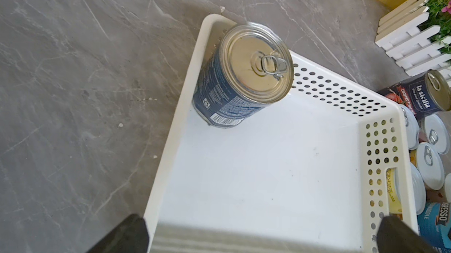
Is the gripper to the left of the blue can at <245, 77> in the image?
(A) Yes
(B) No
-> B
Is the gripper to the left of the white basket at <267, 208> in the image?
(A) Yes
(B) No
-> A
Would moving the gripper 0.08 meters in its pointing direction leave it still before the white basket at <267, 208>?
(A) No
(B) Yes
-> B
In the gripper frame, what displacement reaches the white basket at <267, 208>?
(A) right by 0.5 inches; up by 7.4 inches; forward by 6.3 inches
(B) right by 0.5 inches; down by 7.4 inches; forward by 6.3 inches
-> B
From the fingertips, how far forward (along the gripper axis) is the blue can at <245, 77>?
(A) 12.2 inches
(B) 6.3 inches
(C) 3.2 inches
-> B
